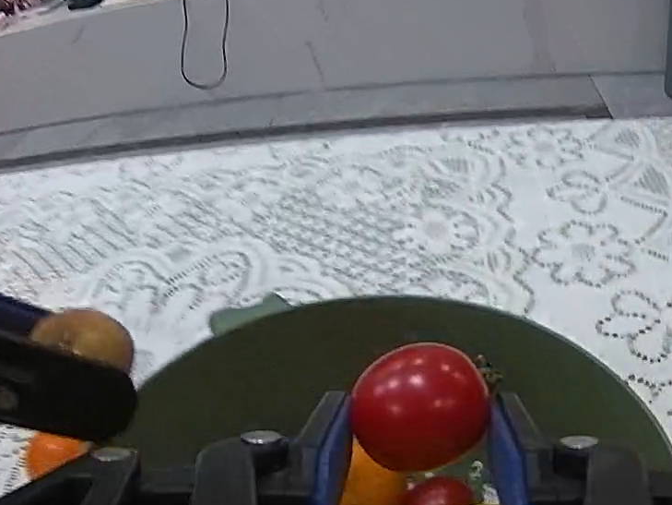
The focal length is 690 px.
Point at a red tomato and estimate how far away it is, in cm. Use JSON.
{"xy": [419, 405], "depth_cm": 14.0}
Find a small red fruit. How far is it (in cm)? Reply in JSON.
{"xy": [424, 497], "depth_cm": 25.6}
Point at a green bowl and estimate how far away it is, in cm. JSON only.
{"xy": [271, 359], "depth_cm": 26.4}
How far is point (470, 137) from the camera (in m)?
0.56
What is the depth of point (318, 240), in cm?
45.0
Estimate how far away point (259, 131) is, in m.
1.58
